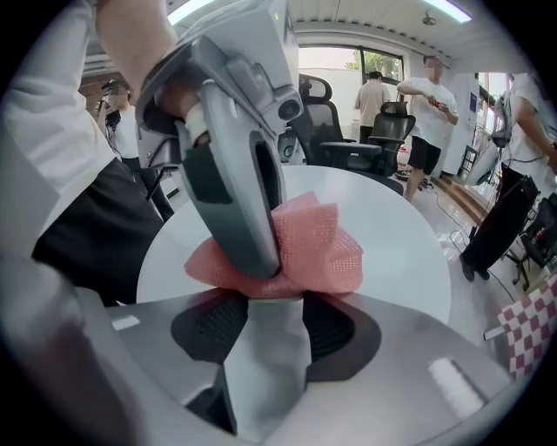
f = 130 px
Seen from the camera, the pink cloth seen at (x=324, y=248) lies at a depth of 2.9 inches.
Of the surface at (x=387, y=257) and the surface at (x=215, y=165), nearest the camera position is the surface at (x=215, y=165).
As for the surface at (x=367, y=205) and the surface at (x=211, y=203), the farther away is the surface at (x=367, y=205).
